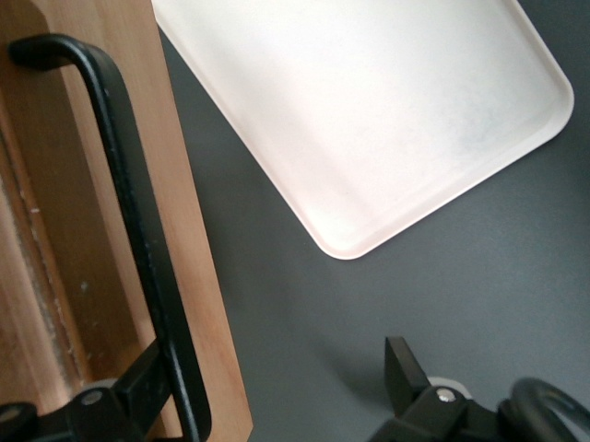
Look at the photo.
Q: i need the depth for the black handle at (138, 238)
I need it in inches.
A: I'd say 4.8 inches.
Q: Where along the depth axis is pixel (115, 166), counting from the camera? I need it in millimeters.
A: I'd say 118 millimeters.
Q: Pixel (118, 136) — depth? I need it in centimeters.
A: The camera is 11.8 centimeters from pixel (118, 136).
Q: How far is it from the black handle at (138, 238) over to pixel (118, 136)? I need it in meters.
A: I'd say 0.035 meters.
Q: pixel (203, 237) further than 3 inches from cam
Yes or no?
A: Yes.
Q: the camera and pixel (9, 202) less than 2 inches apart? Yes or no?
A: No.
